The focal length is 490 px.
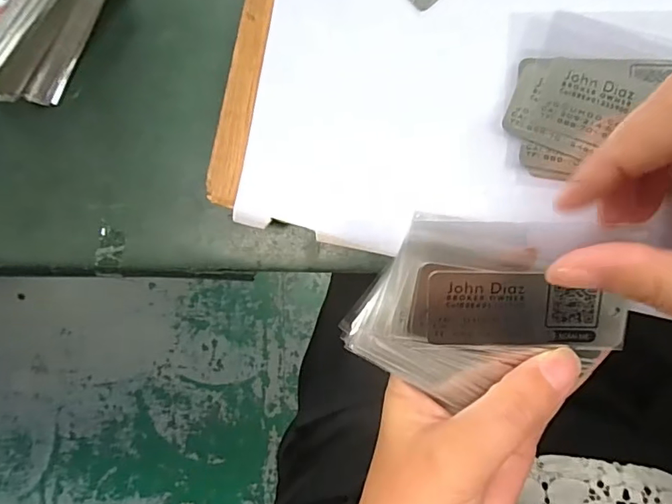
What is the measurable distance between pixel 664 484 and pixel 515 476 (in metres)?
0.14

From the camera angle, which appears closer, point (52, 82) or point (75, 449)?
point (52, 82)

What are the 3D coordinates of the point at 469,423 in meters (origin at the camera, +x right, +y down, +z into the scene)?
(0.046, 0.060, 0.166)

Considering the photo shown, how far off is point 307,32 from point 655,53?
13.6 centimetres

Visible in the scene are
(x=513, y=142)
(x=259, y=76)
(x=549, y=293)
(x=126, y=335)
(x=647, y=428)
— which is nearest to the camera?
(x=549, y=293)

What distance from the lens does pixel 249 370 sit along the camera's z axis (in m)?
1.01

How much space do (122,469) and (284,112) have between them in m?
1.09

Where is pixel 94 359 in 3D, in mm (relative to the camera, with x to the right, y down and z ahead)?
(-497, 223, 1064)

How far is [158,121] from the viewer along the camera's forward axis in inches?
9.01

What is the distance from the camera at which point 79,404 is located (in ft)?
3.62

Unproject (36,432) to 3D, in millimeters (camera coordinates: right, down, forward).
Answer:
(-647, 394, 1127)

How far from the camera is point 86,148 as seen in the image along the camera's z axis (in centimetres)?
23.9

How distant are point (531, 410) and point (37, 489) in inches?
50.08

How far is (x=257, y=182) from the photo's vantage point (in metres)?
0.21

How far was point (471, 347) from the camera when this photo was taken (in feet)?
0.57

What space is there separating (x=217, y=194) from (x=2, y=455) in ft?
4.07

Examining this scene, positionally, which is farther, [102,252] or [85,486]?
[85,486]

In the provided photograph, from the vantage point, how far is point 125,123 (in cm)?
23.5

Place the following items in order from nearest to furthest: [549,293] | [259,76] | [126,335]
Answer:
1. [549,293]
2. [259,76]
3. [126,335]

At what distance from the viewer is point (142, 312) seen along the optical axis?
41.13 inches

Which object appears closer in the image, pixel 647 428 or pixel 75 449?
pixel 647 428

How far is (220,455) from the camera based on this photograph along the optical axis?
3.386 feet

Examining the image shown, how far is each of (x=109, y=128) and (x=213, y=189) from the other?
0.216 feet
